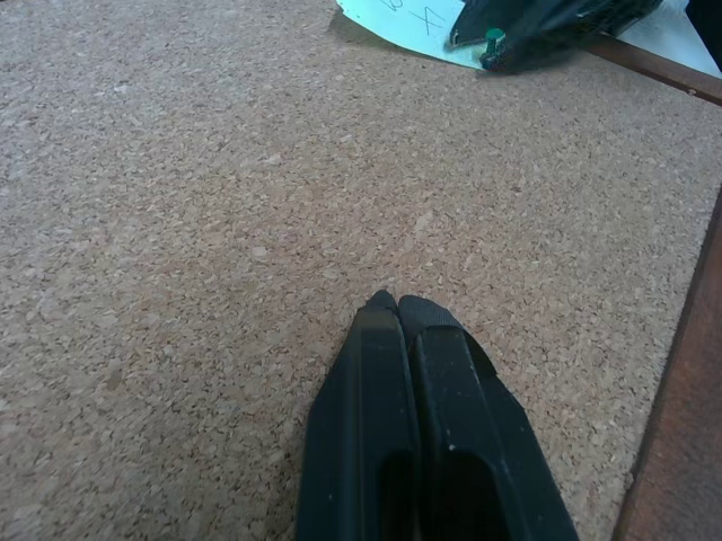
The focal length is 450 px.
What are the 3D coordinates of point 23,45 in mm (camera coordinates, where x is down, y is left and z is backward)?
(-82, 120, -157)

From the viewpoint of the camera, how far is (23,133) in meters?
0.131

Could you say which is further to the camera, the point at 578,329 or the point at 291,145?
the point at 291,145

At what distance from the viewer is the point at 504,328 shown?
0.359 feet

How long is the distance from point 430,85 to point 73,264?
0.440 ft

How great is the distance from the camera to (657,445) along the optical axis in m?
0.097

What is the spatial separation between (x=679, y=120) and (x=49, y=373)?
22.6cm

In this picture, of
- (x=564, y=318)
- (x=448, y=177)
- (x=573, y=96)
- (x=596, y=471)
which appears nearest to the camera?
(x=596, y=471)

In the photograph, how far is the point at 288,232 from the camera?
119mm

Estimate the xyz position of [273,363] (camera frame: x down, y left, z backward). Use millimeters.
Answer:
(20, 19, -98)

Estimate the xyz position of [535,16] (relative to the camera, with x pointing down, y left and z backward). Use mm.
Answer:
(-101, -68, -171)

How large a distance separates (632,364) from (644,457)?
0.022m

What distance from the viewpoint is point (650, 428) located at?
9.9 centimetres

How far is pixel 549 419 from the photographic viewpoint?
97 mm

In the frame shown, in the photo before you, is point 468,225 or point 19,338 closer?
point 19,338

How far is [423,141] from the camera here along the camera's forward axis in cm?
14.8

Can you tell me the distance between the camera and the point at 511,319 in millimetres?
111

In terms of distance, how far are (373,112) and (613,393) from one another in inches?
4.44

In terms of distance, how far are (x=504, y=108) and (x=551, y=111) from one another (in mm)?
19

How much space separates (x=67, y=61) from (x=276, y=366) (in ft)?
0.456

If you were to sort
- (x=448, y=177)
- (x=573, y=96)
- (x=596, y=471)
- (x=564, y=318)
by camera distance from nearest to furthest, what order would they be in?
(x=596, y=471)
(x=564, y=318)
(x=448, y=177)
(x=573, y=96)

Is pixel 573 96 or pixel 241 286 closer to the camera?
pixel 241 286

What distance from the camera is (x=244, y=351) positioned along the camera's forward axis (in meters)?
0.099
